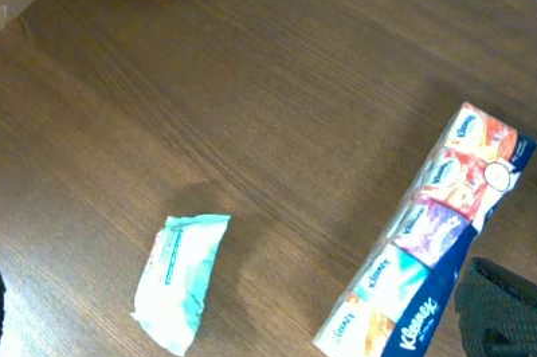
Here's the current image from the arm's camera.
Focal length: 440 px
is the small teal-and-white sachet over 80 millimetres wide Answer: nope
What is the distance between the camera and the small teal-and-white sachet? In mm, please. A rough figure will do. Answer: roughly 387 millimetres
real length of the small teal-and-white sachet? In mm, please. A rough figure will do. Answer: roughly 114 millimetres
